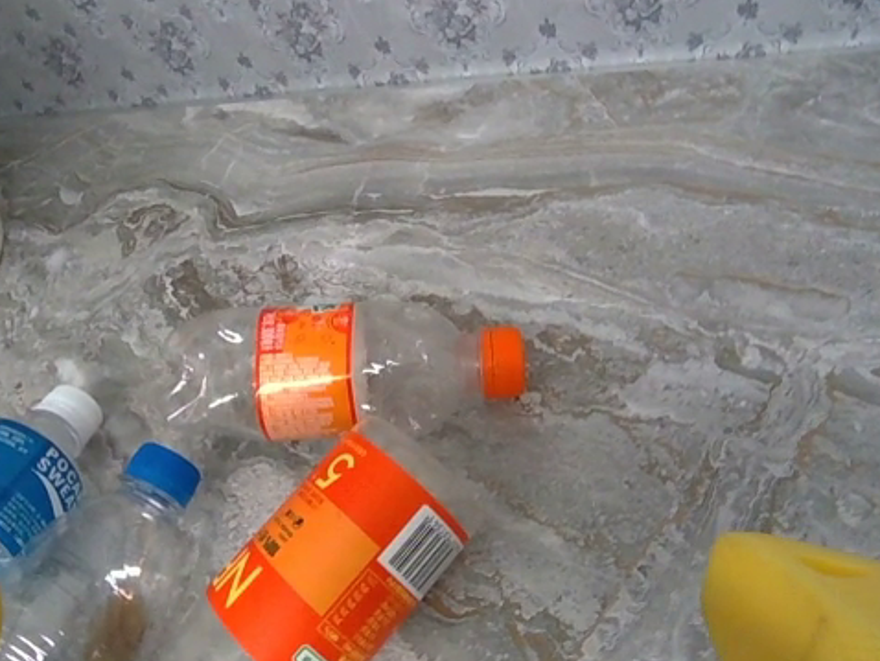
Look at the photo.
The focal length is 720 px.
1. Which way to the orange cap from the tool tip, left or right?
right
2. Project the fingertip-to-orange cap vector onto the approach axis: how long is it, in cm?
~19.2 centimeters
